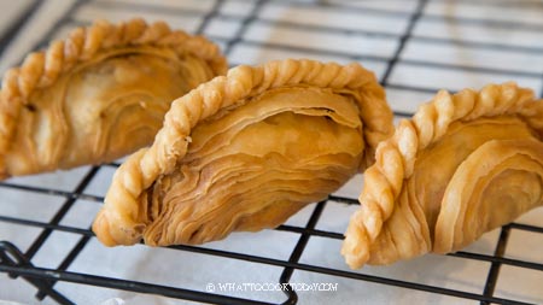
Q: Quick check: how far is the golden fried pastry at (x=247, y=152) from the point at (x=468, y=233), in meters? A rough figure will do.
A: ~0.07 meters.
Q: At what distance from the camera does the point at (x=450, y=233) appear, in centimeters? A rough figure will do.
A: ~37 centimeters.
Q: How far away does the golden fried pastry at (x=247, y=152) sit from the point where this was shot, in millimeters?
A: ~377 millimeters.
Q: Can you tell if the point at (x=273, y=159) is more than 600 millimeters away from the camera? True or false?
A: False.
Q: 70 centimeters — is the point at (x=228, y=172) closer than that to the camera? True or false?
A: True.
